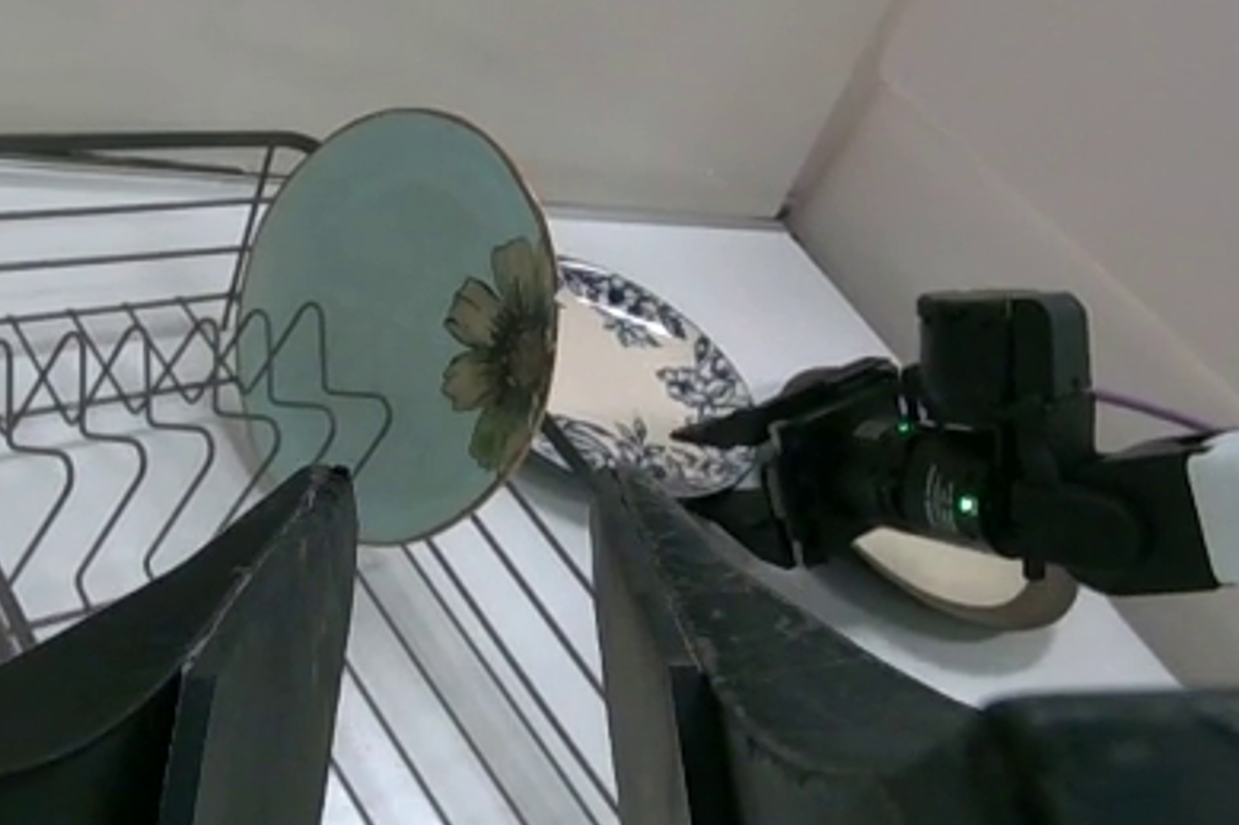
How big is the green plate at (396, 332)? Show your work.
True size ≈ 19.7 cm
Edges: (372, 543), (423, 113)
Apparent size = √((423 − 372)² + (543 − 113)²) = 433 px
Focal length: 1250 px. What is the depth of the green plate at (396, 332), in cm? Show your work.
Distance from the camera = focal length × true size ÷ apparent size = 1250 × 19.7 ÷ 433 = 56.9 cm
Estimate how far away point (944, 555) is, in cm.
78.8
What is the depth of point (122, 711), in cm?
7.5
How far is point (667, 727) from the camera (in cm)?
7.9
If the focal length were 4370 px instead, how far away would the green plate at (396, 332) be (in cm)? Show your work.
Distance from the camera = focal length × true size ÷ apparent size = 4370 × 19.7 ÷ 433 = 198.8 cm
